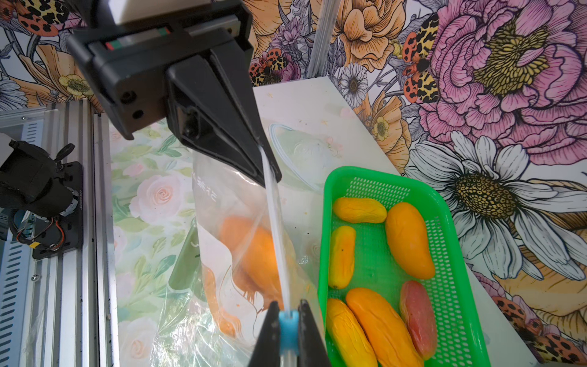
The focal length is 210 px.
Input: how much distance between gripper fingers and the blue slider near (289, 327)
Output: 14 millimetres
